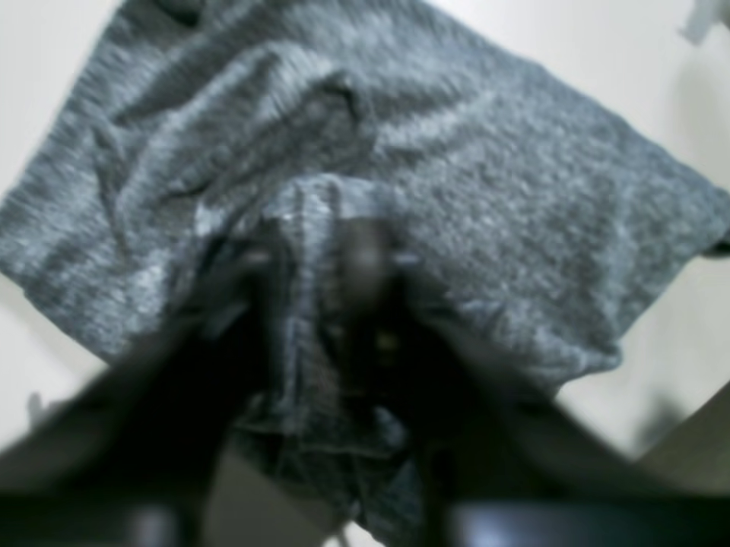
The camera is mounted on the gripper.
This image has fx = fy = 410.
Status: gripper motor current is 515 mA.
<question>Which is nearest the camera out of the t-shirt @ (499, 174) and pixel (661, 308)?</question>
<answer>t-shirt @ (499, 174)</answer>
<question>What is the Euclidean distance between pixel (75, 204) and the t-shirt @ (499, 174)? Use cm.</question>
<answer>14.1</answer>
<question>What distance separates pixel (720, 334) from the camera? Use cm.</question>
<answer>18.0</answer>
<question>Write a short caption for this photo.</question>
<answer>A crumpled piece of heathered grey fabric lies on a pale surface, with dark blurred shapes in front.</answer>
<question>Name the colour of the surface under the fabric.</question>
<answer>White or off-white</answer>
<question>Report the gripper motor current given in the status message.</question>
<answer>The gripper motor current is 515 mA.</answer>
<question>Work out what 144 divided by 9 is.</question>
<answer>144 divided by 9 is 16.</answer>
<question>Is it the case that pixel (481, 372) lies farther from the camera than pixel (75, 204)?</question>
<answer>No</answer>
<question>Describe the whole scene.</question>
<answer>A rumpled, speckled cloth is spread over a light, smooth surface, with folds running across it. Dark, out-of-focus shapes cover the lower middle of the view, and a brownish area shows in the bottom right corner.</answer>
